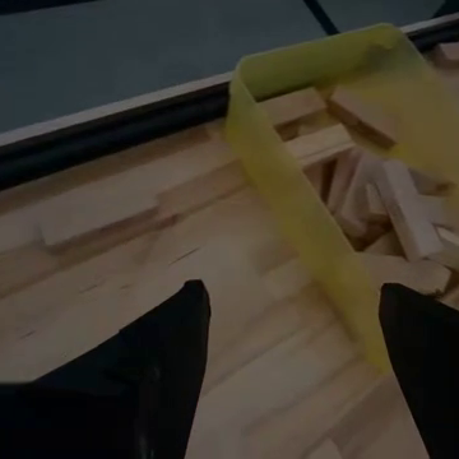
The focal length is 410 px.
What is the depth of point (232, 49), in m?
1.540
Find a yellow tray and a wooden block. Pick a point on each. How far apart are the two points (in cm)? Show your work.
Yellow tray: at (369, 58), depth ≈ 39.1 cm
Wooden block: at (357, 114), depth ≈ 38.4 cm
Offset across the image ≈ 5.7 cm
Depth offset = 39.1 - 38.4 = 0.7 cm
Total distance = √(offset across the image² + depth offset²) = √(5.7² + 0.7²) = 5.7 cm
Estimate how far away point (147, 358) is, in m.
0.064
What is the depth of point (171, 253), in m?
0.292
